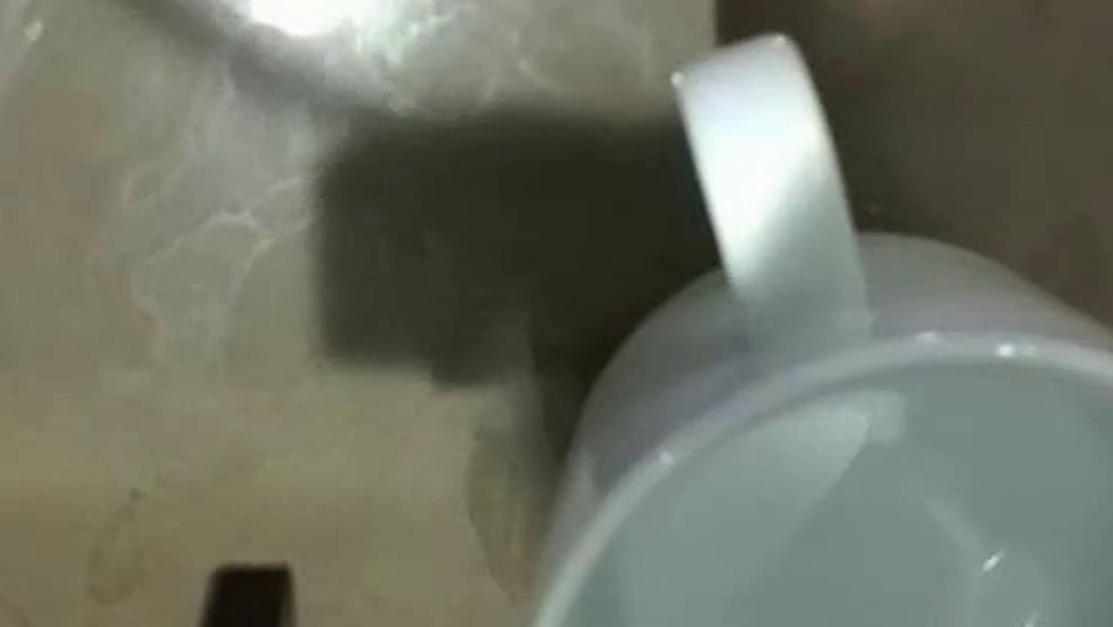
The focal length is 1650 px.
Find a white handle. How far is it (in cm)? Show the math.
Pixel: (758, 134)
Edge pixels: (732, 45), (819, 353)
Span in the image = sqrt((819 - 732)^2 + (353 - 45)^2) = 320 px
Real span: about 3.3 cm
Distance = focal length * real span / span in the image = 1650 * 3.3 / 320 = 17.0 cm
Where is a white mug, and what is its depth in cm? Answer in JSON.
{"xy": [909, 499], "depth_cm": 22.4}
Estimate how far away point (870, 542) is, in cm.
22.8
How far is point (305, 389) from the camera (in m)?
0.241
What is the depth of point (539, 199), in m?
0.228
